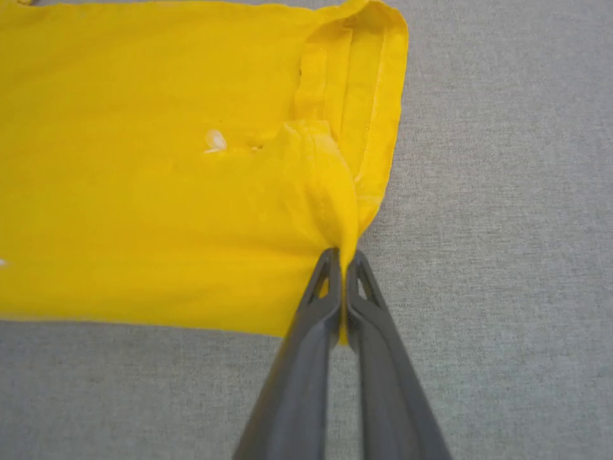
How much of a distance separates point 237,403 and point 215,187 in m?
0.098

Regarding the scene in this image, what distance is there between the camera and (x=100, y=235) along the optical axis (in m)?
0.160

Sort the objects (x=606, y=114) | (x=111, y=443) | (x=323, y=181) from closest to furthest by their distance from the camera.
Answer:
(x=323, y=181)
(x=111, y=443)
(x=606, y=114)

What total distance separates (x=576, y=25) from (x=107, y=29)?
12.42 inches

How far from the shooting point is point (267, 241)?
13.3 centimetres

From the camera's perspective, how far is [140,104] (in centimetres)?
19.1

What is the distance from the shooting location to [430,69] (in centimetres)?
18.7

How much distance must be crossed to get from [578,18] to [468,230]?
191 mm

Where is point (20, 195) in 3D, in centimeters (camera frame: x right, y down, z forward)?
(-15.4, -1.9, 17.8)

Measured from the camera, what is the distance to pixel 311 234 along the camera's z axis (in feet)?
0.414

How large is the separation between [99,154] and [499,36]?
10.05 inches

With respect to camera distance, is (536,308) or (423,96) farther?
(423,96)

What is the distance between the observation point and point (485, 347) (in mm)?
136

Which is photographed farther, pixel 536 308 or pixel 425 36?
pixel 425 36

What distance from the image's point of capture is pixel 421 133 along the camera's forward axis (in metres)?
0.171

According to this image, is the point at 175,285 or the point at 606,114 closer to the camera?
the point at 175,285

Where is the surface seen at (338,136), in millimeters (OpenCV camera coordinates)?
(18, -49, 167)

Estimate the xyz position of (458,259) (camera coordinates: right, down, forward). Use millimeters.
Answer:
(74, 15, 148)

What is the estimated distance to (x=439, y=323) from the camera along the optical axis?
140mm

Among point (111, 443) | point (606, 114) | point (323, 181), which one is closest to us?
point (323, 181)

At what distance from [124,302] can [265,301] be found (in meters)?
0.065

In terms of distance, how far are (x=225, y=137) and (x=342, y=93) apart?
70mm

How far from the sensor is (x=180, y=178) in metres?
0.160
